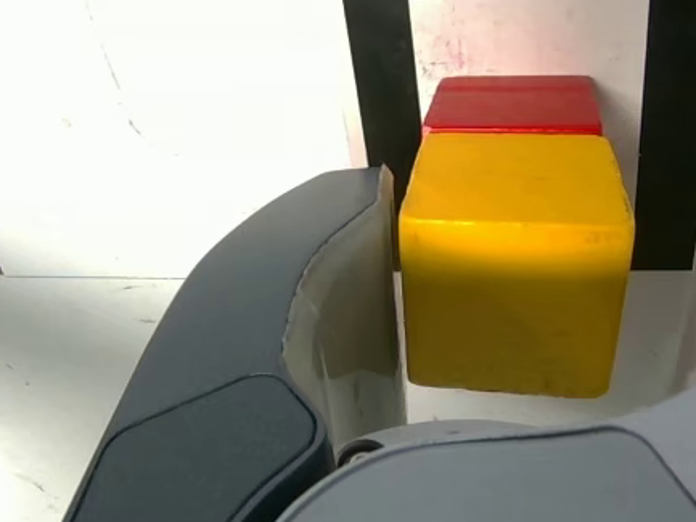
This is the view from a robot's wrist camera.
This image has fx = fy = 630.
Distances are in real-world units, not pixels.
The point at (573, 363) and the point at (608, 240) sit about 25 millimetres from each other.
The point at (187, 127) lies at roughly 203 millimetres from the camera.
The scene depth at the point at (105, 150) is 216 millimetres.
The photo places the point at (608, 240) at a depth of 100 millimetres.
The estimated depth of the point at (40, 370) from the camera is 292 millimetres.
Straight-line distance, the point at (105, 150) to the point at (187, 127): 33 millimetres.
